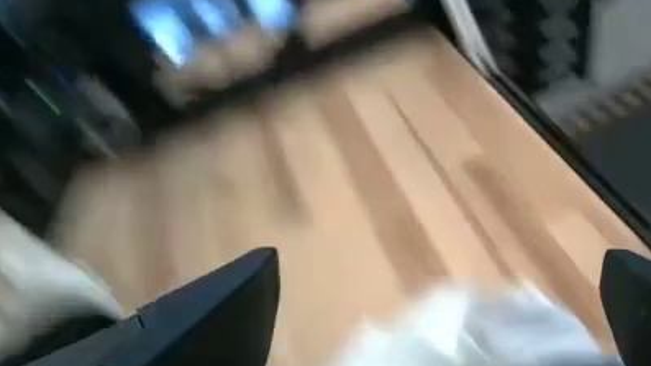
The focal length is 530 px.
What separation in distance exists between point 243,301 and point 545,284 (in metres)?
0.347

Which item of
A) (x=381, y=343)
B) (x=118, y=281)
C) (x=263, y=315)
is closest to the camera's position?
(x=263, y=315)

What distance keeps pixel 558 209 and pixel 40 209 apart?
0.440m

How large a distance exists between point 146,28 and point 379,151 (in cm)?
29.4

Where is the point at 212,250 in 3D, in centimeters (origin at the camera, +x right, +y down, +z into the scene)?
(-10.4, 6.3, 51.6)

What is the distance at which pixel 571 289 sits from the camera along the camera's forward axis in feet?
1.217

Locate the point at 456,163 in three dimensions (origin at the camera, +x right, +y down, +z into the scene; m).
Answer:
(0.125, -0.019, 0.493)

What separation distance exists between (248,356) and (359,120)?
504 millimetres

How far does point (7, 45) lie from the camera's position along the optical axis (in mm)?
489

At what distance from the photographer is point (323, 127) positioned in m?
0.593

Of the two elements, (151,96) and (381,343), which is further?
(151,96)

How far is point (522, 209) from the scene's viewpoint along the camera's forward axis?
0.433m

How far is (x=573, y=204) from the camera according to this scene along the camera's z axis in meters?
0.419

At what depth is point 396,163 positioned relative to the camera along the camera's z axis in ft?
1.702

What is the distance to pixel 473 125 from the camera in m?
0.521

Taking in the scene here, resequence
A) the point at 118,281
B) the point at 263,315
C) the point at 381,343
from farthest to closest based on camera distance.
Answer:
the point at 118,281
the point at 381,343
the point at 263,315

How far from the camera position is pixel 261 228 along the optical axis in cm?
51.5

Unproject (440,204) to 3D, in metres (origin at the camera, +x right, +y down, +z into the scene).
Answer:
(0.103, 0.019, 0.466)

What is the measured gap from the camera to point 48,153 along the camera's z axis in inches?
18.90

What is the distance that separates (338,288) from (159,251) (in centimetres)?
19.5

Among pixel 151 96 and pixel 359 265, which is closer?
pixel 359 265

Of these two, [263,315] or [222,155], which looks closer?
[263,315]

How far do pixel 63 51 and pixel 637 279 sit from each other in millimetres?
555
